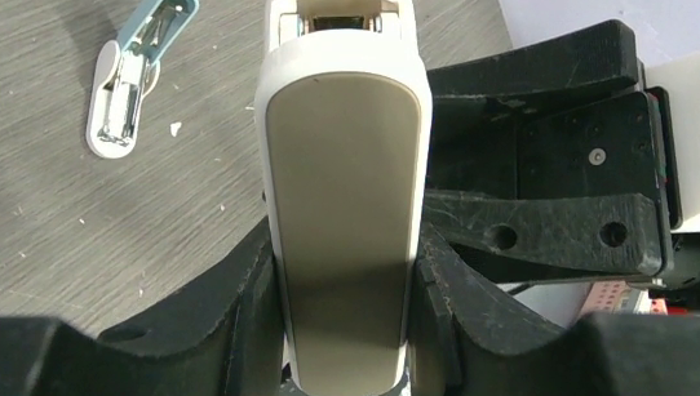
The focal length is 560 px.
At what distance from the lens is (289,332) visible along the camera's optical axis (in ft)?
0.42

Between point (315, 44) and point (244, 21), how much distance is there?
1.133ft

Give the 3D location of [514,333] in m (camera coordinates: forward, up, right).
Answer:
(0.073, -0.017, 0.021)

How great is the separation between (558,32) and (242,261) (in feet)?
2.37

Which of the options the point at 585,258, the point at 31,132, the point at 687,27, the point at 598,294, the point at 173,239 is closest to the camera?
the point at 585,258

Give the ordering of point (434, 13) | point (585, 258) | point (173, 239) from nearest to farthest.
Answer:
1. point (585, 258)
2. point (173, 239)
3. point (434, 13)

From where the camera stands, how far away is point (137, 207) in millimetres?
339

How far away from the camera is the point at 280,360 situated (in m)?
0.14

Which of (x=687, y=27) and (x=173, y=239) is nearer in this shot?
(x=173, y=239)

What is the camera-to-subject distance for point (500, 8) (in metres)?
0.75

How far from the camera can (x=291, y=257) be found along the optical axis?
0.11 m

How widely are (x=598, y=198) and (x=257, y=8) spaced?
1.052 ft

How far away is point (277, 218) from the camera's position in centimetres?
10.3

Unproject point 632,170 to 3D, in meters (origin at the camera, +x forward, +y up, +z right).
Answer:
(0.174, 0.009, 0.088)

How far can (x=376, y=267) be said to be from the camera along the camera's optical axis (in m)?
0.11

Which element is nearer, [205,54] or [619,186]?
[619,186]

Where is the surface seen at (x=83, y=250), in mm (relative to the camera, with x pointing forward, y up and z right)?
(315, -29, -150)

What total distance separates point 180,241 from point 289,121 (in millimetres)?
292

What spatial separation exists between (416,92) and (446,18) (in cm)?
56.9

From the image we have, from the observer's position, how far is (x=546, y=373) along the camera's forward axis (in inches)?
1.81

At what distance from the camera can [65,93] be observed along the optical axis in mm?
308

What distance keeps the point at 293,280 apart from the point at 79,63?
0.862ft

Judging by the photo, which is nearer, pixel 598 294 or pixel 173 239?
pixel 173 239
